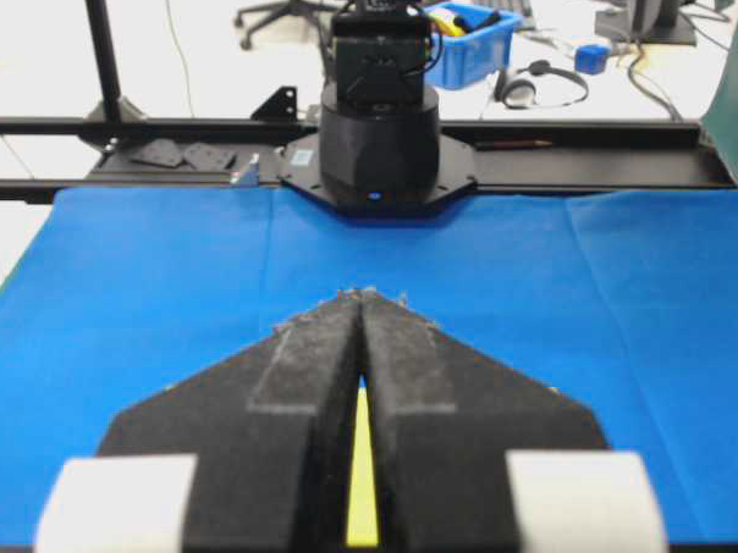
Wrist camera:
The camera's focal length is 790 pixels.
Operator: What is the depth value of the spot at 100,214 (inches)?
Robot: Maybe 31.6 inches.
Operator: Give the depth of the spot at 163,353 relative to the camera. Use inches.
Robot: Depth: 24.0 inches.
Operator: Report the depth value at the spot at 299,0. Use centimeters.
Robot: Maybe 332.8 centimeters.
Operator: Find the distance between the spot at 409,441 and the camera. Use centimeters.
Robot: Roughly 8.2 centimeters.
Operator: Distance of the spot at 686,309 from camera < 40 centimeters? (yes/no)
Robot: No
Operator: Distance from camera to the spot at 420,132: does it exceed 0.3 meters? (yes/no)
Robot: Yes
